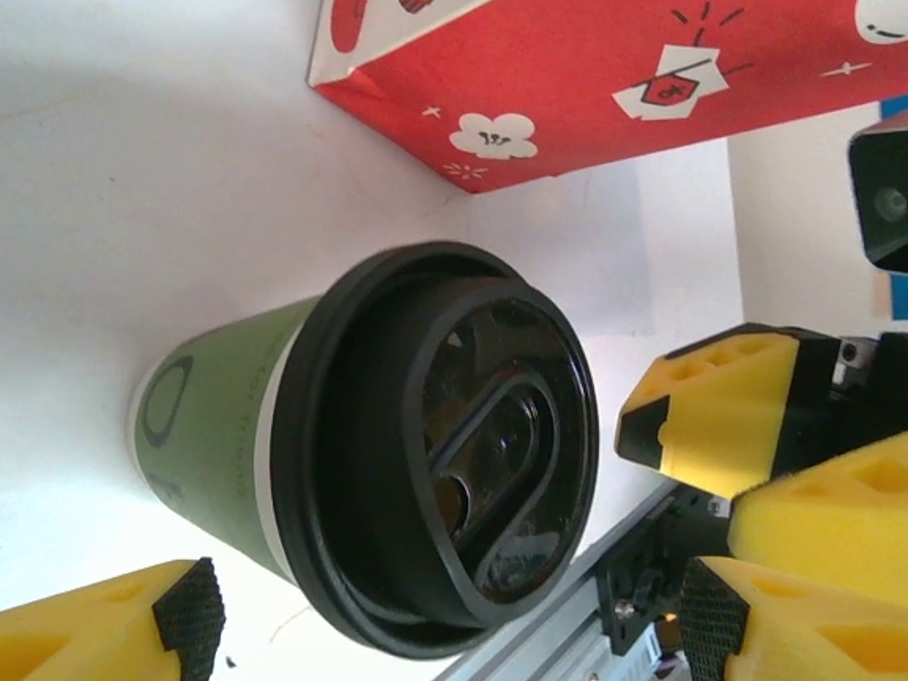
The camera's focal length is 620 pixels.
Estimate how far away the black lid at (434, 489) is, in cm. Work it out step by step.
True size ≈ 8.2 cm
Edges: (434, 245), (434, 656)
Size in the image = 656 - 245 = 411 px
Depth = focal length · true size / size in the image = 620 · 8.2 / 411 = 12.4 cm
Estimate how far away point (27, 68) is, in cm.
17.7
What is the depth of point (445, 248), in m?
0.131
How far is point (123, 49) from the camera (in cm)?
19.6
